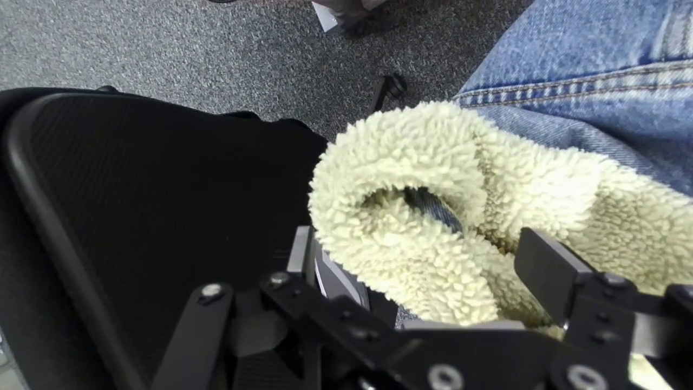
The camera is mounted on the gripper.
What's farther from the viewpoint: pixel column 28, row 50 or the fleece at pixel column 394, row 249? pixel column 28, row 50
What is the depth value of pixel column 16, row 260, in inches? 6.0 inches
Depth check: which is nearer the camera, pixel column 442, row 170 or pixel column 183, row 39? pixel column 442, row 170
